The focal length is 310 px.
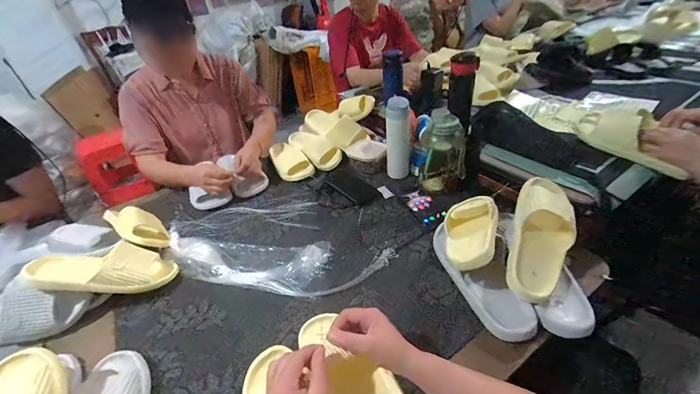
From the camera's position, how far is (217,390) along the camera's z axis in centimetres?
49.4

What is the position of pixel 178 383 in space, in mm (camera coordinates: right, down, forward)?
(-281, 304, 507)

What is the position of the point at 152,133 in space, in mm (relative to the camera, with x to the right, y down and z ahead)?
(-651, -210, 1022)

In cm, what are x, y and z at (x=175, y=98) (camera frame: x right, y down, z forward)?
(-59.0, -33.4, 105.1)

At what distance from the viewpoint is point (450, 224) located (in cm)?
64.3

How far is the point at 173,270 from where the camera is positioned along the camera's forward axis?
681 mm

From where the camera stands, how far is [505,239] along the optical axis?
592mm

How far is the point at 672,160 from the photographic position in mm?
665

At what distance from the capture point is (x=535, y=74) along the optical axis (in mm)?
1018

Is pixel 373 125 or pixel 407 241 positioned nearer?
pixel 407 241

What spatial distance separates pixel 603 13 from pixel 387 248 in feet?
5.12

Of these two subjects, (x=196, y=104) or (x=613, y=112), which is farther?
(x=196, y=104)

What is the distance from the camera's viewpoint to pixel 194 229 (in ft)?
2.59

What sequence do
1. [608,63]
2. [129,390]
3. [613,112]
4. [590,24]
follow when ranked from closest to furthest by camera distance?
[129,390] < [613,112] < [608,63] < [590,24]

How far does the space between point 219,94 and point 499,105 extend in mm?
910

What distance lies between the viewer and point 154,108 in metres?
1.02

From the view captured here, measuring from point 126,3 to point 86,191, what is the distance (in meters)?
1.51

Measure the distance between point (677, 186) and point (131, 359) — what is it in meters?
1.06

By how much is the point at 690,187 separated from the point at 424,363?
63.4 centimetres

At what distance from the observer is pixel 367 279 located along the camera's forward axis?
2.101 feet

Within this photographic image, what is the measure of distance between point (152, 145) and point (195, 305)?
2.126 feet

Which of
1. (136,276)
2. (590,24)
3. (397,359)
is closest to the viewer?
(397,359)

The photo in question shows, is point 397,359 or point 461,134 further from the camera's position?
point 461,134
